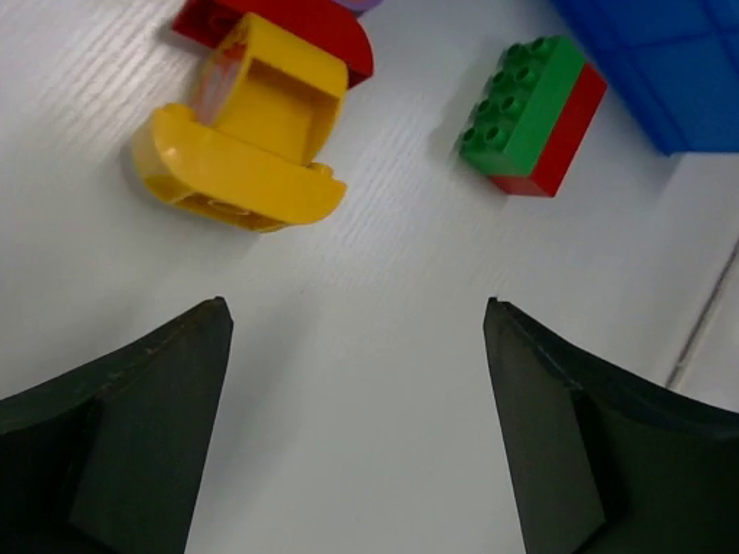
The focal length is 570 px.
Spin the picture a full turn in its own plane. Which side of the red lego near <551, 170> is the yellow lego near <228, 157> on then, right or left?
left
If the image were rotated 180 degrees in its own plane, which side of the green lego near <515, 116> would the yellow lego near <228, 157> be on, right or left?
right
To bring the camera into contact with one of the yellow lego near <228, 157> or the red lego near <551, 170>, which needs less travel?
the yellow lego
Does moving the red lego near <551, 170> to the image centre require increasing its x-coordinate?
no
